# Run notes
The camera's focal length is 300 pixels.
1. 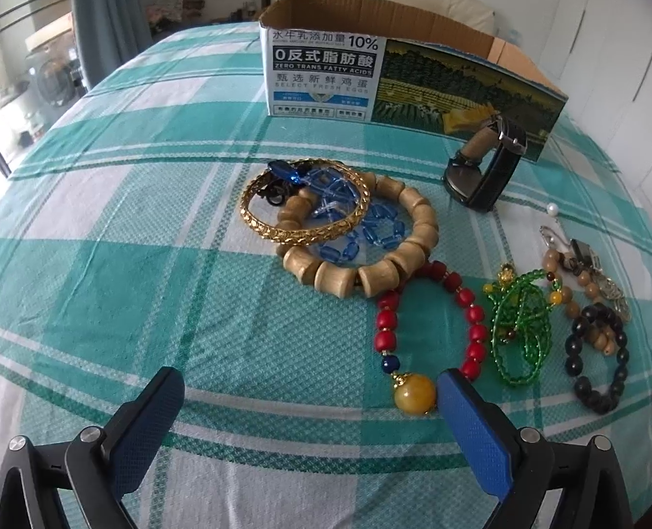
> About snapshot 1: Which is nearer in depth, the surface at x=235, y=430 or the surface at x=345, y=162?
The surface at x=235, y=430
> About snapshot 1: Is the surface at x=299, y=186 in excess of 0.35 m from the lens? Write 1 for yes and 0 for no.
0
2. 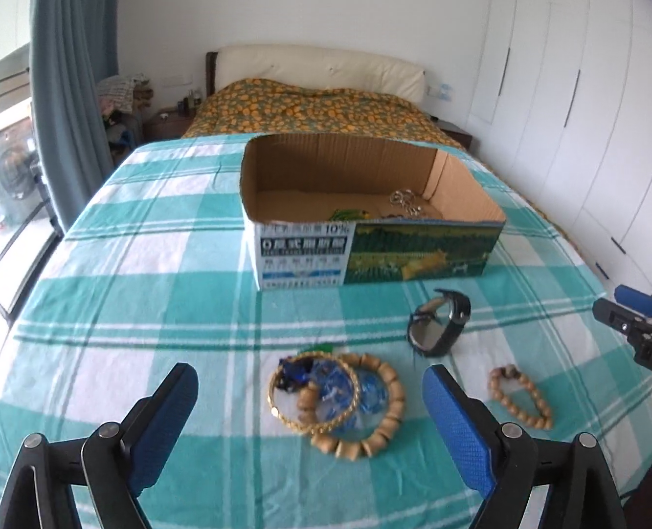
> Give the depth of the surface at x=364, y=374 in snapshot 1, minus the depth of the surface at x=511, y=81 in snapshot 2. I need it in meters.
-1.734 m
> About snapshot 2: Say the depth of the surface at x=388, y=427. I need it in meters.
0.189 m
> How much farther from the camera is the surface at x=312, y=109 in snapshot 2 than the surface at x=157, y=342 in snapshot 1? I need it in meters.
1.737 m
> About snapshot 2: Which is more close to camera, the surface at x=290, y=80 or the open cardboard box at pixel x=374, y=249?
The open cardboard box at pixel x=374, y=249
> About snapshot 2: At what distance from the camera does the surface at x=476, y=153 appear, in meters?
2.534 m
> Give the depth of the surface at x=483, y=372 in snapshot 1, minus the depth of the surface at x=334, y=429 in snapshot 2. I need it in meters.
-0.070 m
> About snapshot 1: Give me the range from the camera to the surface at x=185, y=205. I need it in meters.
0.165 m
